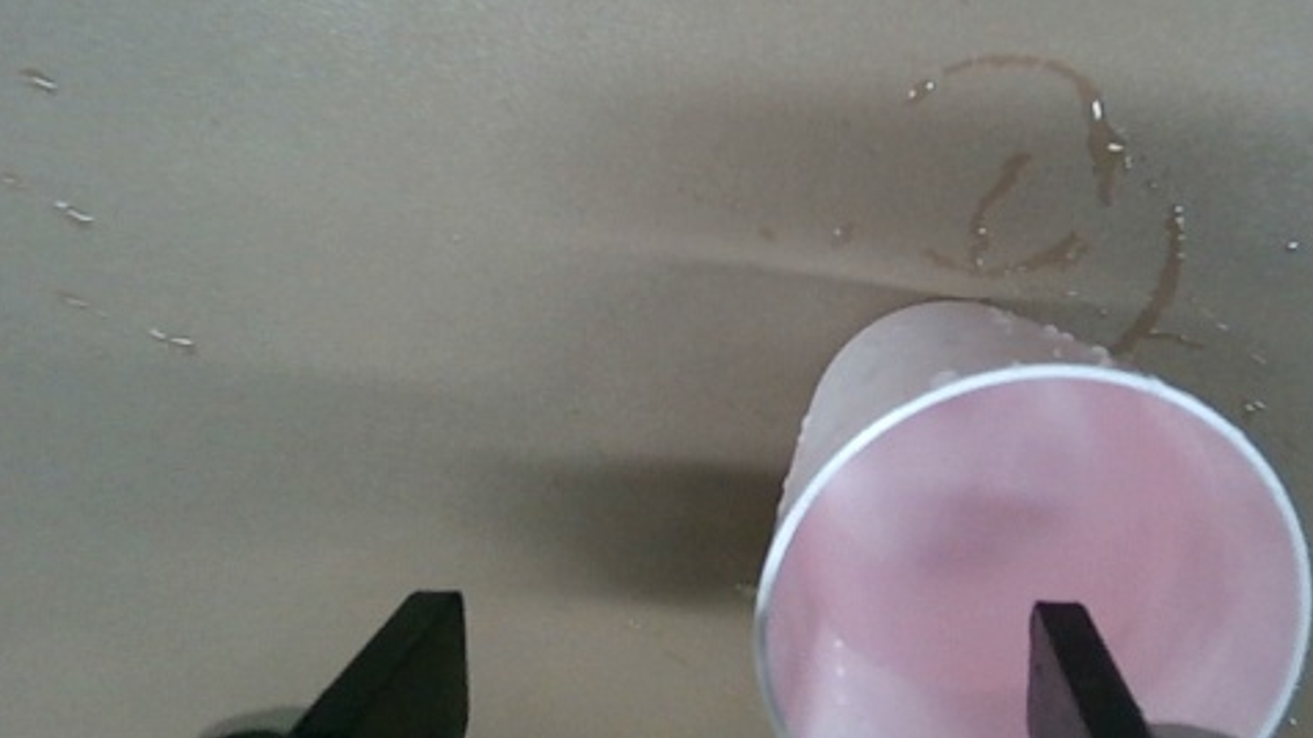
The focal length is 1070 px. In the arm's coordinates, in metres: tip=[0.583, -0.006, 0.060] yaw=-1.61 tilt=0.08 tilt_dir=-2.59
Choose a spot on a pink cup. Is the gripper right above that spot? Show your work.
Pink cup: pixel (986, 472)
Where the gripper would land: (753, 510)
Gap right in the image ≈ 0.050 m
Gap up in the image ≈ 0.008 m
Image right, in the arm's axes = (cos(yaw), sin(yaw)) = (cos(-1.61), sin(-1.61)) = (-0.039, -0.999)
Image up, in the arm's axes = (-sin(yaw), cos(yaw)) = (0.999, -0.039)
Move = gap right × image right + gap up × image up = 0.050 × (-0.039, -0.999) + 0.008 × (0.999, -0.039) = (0.006, -0.050) m
New position = tip + move = (0.583, -0.006) + (0.006, -0.050) = (0.589, -0.056) m
Length of the move = √(0.006² + (-0.050)²) = 0.050 m
Lined up (within 0.02 m)? 0.050 ≥ 0.02, so no
